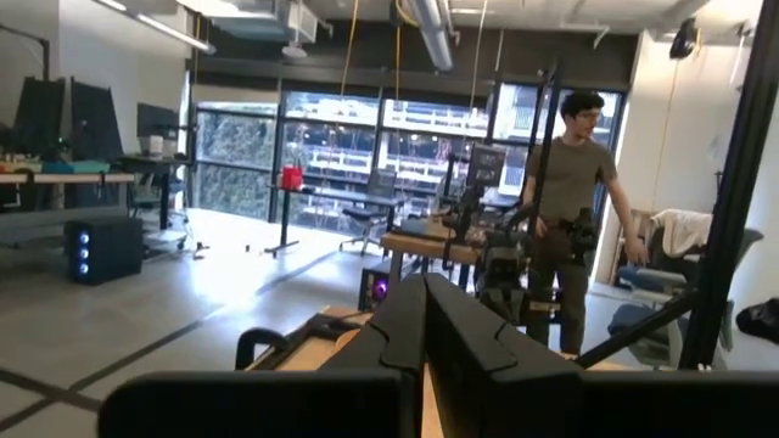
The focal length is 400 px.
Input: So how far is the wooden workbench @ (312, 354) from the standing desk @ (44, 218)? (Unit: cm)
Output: 337.8 centimetres
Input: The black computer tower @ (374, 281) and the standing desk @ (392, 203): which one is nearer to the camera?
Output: the black computer tower
